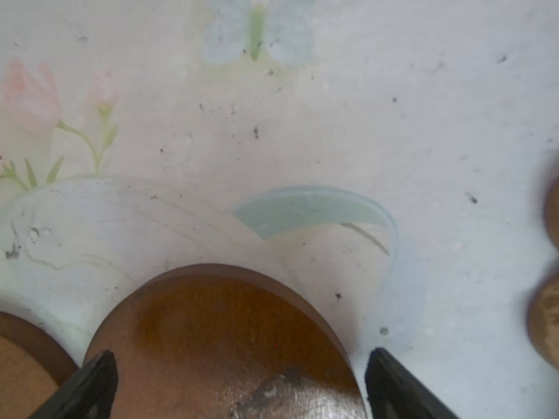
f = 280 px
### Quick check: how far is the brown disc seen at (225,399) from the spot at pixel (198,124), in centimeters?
9.3

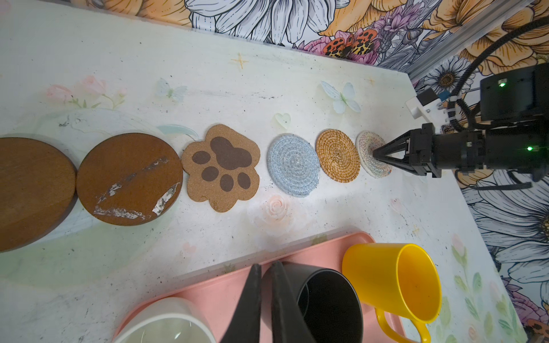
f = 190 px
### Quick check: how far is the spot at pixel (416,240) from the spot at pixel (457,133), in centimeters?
21.7

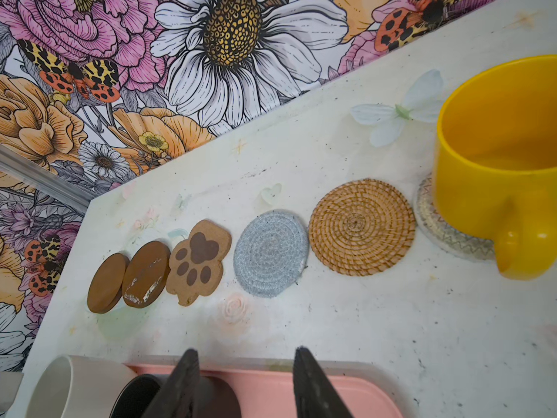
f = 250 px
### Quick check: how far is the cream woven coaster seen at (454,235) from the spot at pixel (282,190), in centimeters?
19.8

